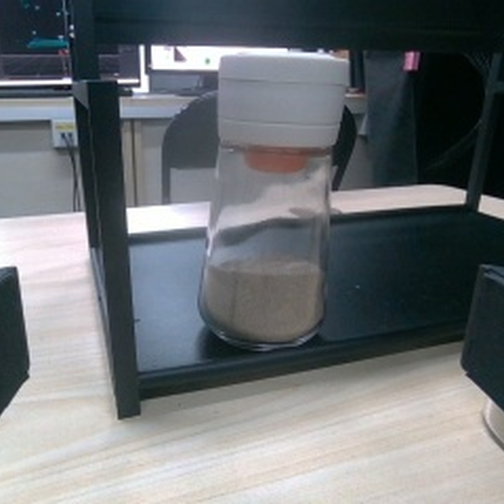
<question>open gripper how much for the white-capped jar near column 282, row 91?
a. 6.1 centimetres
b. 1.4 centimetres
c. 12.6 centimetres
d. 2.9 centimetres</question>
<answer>a.</answer>
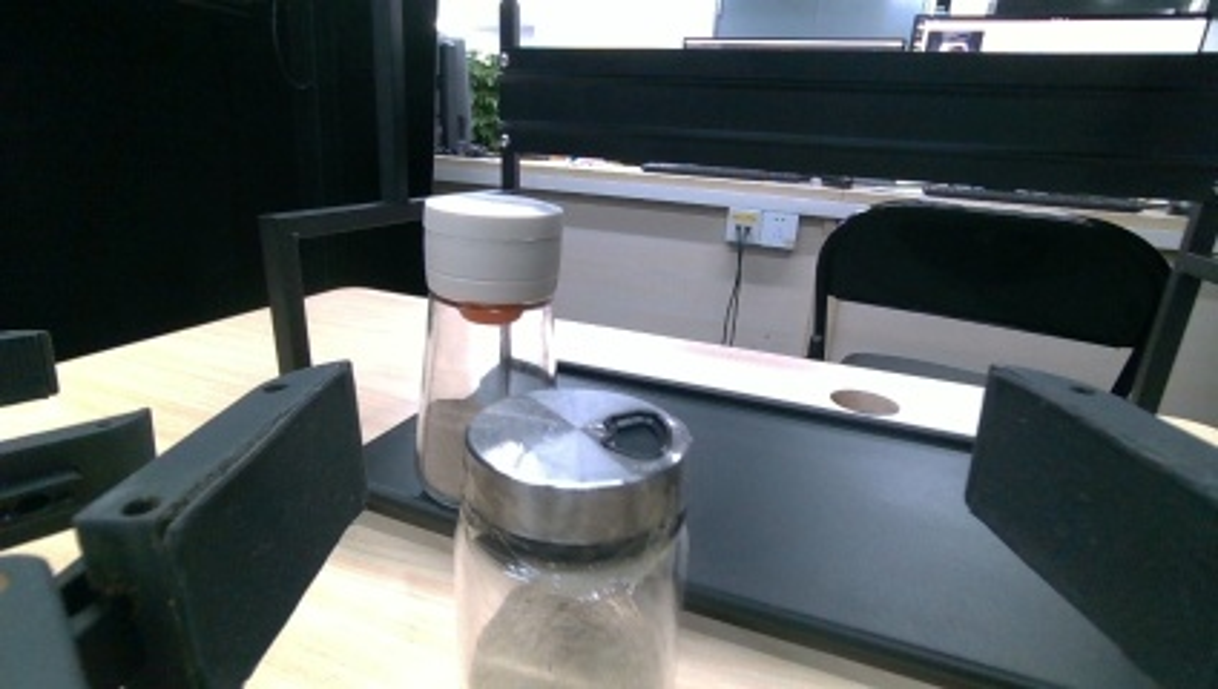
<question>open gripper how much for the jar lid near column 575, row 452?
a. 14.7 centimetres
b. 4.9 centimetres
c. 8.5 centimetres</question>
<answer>b.</answer>
